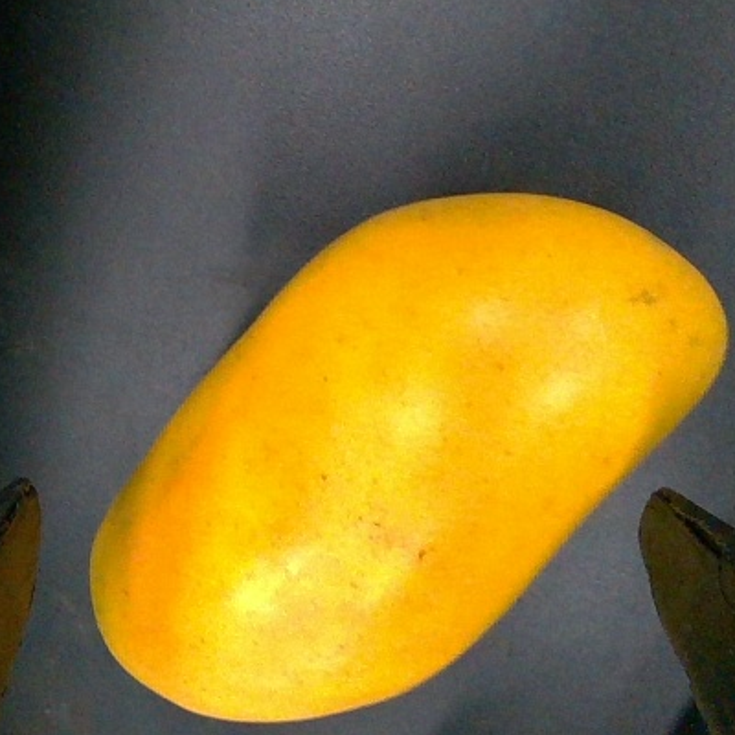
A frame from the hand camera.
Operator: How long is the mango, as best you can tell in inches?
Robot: around 4.0 in
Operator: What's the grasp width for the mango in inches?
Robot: around 2.2 in
